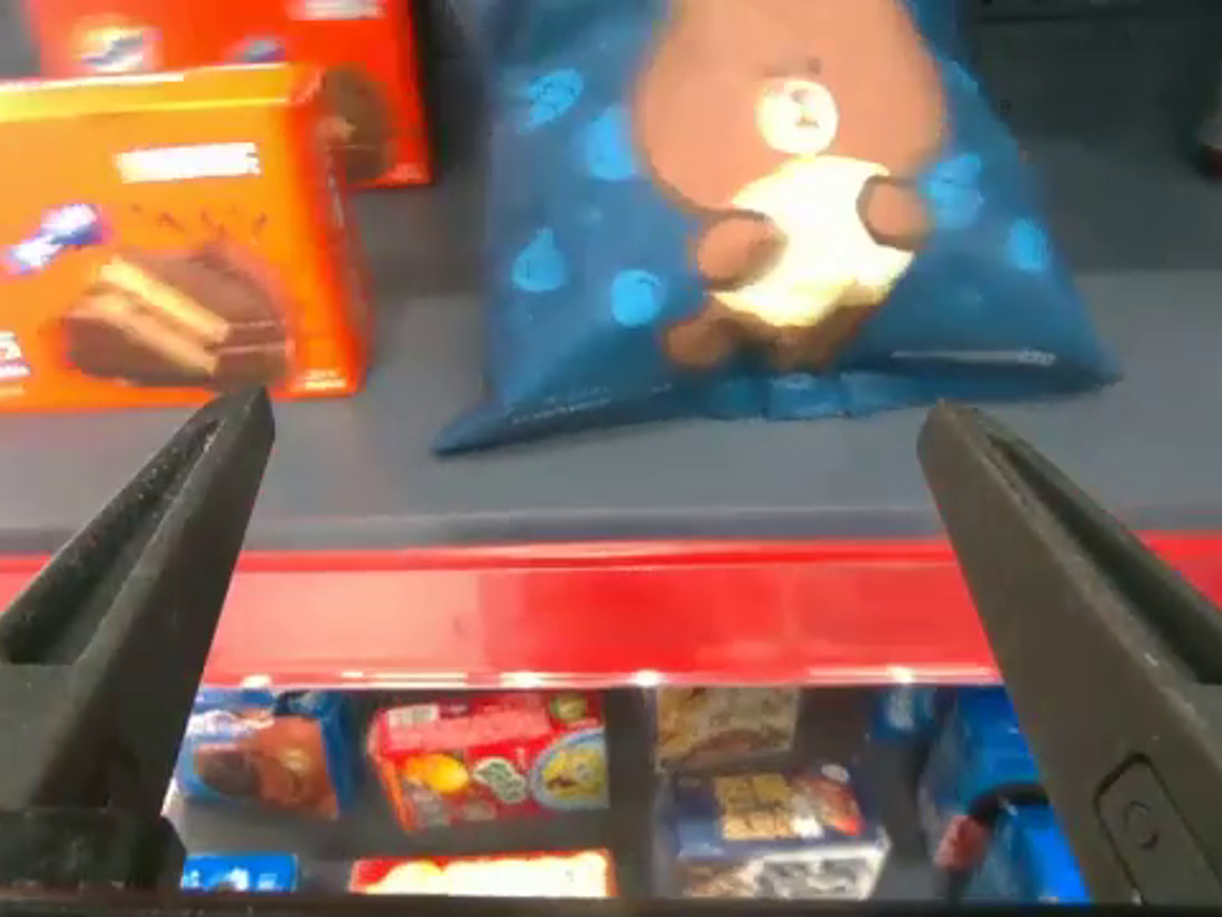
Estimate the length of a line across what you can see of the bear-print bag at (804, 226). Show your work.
Real size ≈ 15.8 cm
Edge pixels: (487, 226), (1042, 226)
Size in the image = 1042 − 487 = 555 px
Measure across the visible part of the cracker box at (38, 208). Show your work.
Real size ≈ 10.1 cm
Edge pixels: (29, 85), (53, 408)
Size in the image = √((53 − 29)² + (408 − 85)²) = 324 px
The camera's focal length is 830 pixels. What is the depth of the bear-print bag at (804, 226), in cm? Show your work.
Depth = focal length × real size ÷ size in the image = 830 × 15.8 ÷ 555 = 23.6 cm
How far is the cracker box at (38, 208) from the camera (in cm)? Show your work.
Depth = focal length × real size ÷ size in the image = 830 × 10.1 ÷ 324 = 25.9 cm
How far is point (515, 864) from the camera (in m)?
0.493
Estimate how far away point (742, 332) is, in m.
0.228
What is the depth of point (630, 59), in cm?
22.5
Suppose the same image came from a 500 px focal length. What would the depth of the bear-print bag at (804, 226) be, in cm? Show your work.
Depth = focal length × real size ÷ size in the image = 500 × 15.8 ÷ 555 = 14.2 cm
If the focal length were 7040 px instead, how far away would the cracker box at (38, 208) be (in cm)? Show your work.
Depth = focal length × real size ÷ size in the image = 7040 × 10.1 ÷ 324 = 219.5 cm
